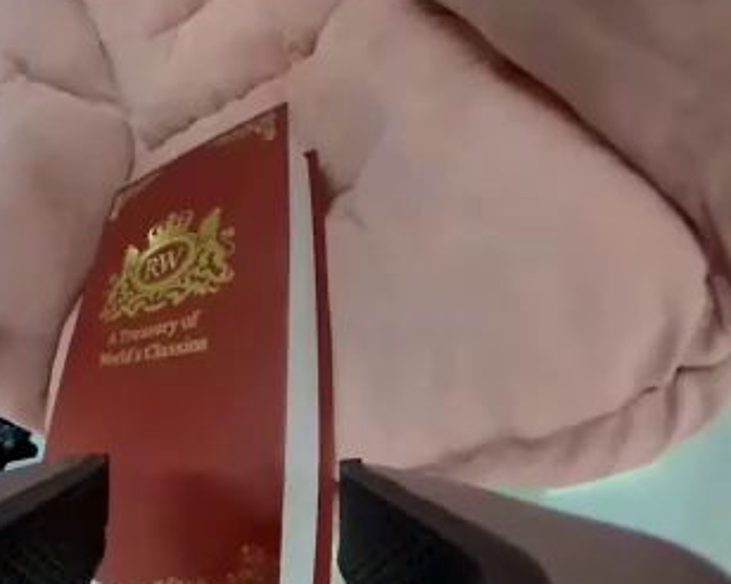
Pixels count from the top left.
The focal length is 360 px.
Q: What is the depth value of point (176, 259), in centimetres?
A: The depth is 17.9 centimetres.
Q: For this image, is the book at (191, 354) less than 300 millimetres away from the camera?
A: Yes.
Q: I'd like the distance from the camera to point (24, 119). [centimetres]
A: 25.8 centimetres from the camera.
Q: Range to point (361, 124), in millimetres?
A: I'd say 232 millimetres.
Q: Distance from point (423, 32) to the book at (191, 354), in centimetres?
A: It comes to 22.9 centimetres.
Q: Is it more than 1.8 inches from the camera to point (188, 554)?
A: Yes.
